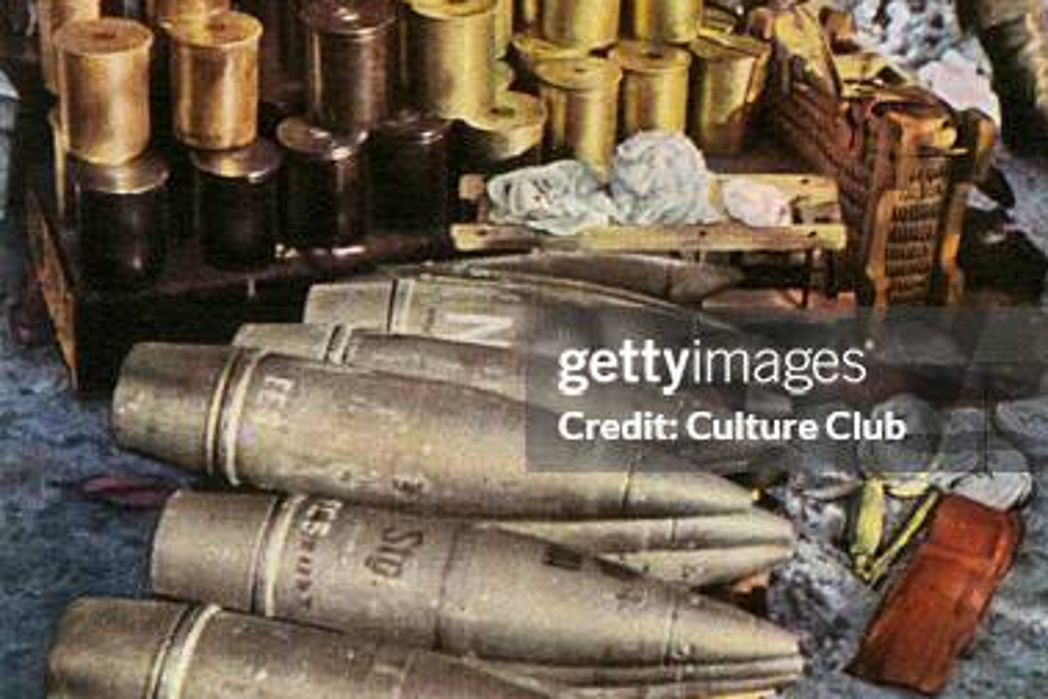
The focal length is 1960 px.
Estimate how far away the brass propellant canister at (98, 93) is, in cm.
418.4
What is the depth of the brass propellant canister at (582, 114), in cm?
447.1
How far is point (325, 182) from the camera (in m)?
4.348
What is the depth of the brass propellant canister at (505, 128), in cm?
445.7
